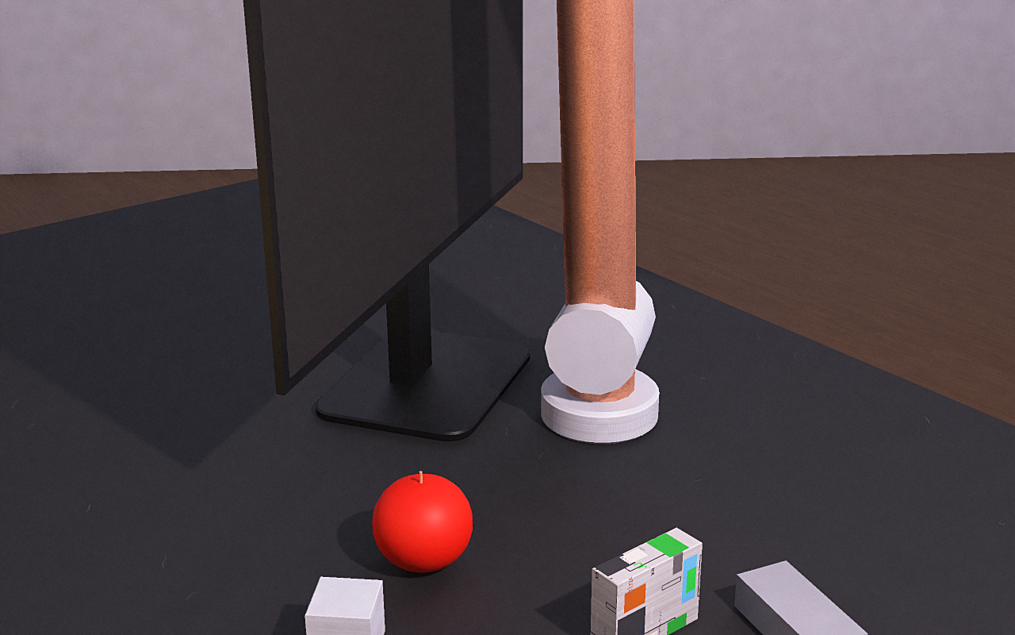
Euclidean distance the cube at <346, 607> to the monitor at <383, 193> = 0.41 m.
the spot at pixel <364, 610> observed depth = 0.97 m.
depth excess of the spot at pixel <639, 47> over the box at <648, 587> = 3.10 m.
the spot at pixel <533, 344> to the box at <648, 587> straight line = 0.55 m.
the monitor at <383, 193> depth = 1.23 m.
